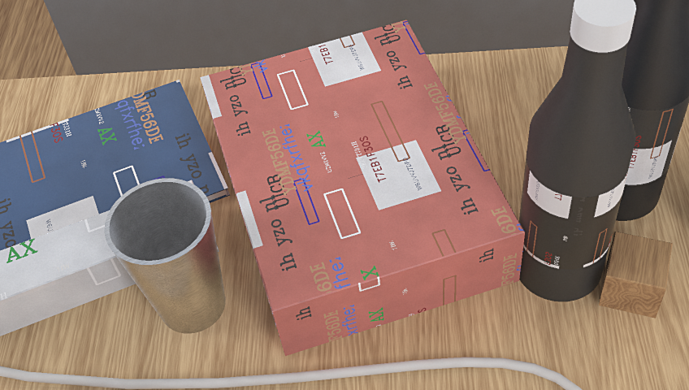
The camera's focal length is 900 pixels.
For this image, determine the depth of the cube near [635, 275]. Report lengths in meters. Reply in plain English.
Estimated at 0.575 m.
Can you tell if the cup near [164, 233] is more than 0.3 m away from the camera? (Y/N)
Y
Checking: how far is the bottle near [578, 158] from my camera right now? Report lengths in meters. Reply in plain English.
That's 0.498 m.
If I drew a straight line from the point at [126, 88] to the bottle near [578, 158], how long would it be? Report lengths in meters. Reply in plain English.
~0.428 m
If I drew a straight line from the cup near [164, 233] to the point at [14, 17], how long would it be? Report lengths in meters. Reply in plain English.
Best guess: 1.443 m.
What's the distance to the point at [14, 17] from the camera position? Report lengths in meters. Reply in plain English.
Roughly 1.874 m.
